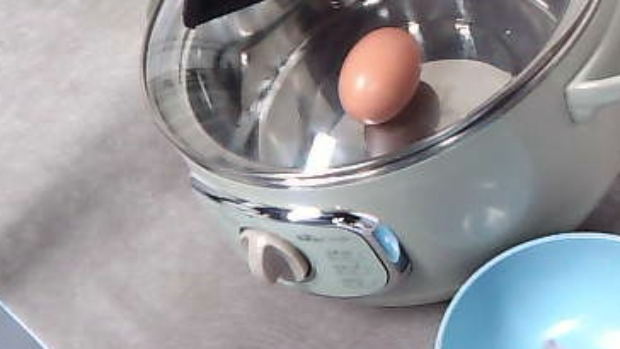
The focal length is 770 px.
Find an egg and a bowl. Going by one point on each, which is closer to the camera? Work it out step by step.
Egg: at (382, 65), depth ≈ 41.3 cm
Bowl: at (617, 300), depth ≈ 36.0 cm
Comparison: 36.0 < 41.3
Answer: bowl
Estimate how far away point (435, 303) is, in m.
0.426
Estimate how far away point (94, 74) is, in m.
0.679
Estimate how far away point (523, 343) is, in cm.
37.9
